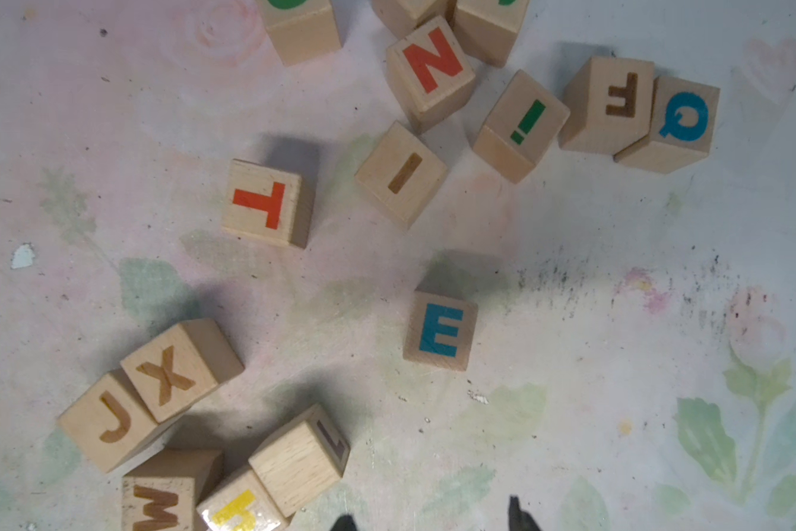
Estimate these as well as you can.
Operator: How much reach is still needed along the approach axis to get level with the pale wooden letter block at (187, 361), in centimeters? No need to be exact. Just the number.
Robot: 8
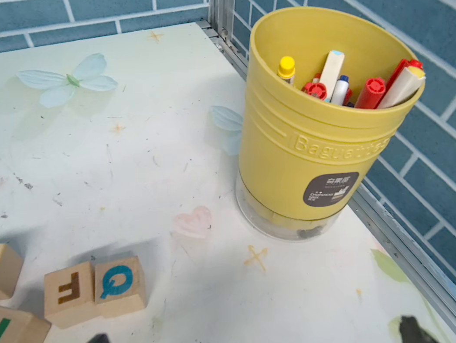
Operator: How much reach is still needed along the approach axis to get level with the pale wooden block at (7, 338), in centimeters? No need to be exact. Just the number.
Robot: 6
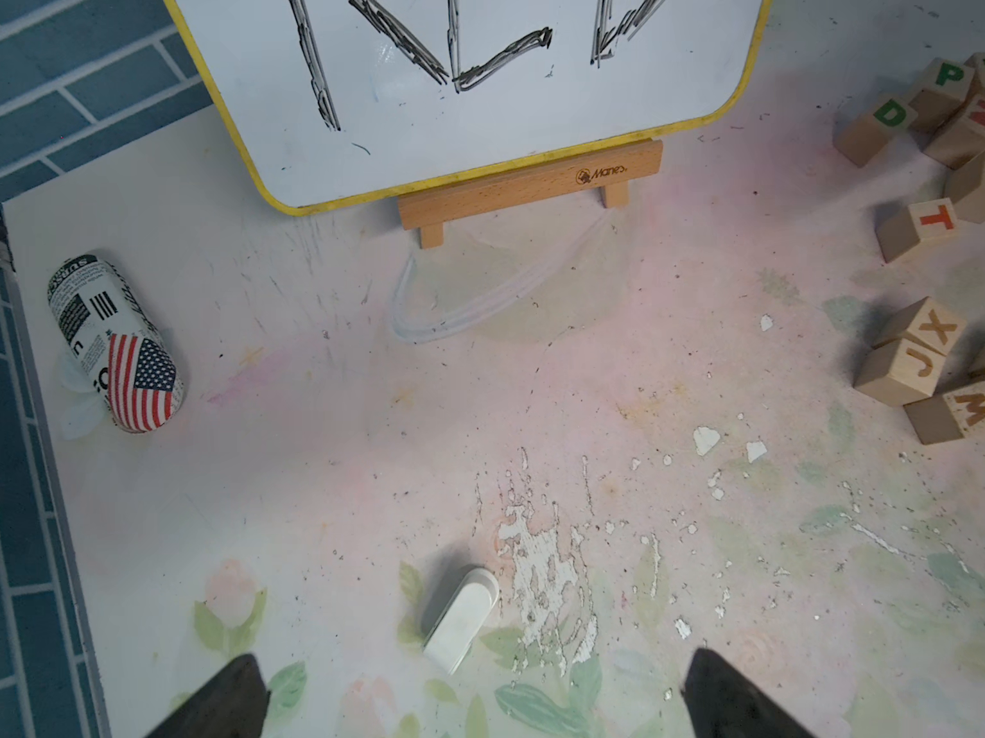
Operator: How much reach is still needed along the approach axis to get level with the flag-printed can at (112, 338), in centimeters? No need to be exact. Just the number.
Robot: 26
